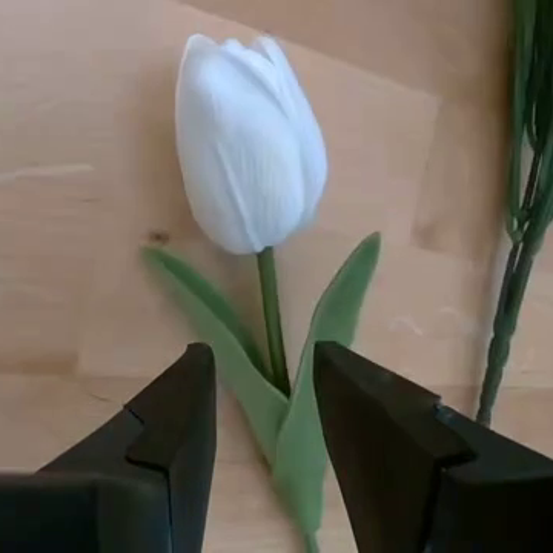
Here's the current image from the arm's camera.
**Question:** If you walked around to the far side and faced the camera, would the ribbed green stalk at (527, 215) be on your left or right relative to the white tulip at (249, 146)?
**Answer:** Left

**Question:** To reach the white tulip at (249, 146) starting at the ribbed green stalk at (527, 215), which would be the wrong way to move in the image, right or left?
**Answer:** Right

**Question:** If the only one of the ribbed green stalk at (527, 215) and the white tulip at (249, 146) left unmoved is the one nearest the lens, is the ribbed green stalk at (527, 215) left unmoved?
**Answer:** No

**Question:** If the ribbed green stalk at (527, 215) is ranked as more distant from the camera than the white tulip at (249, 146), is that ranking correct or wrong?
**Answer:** Correct

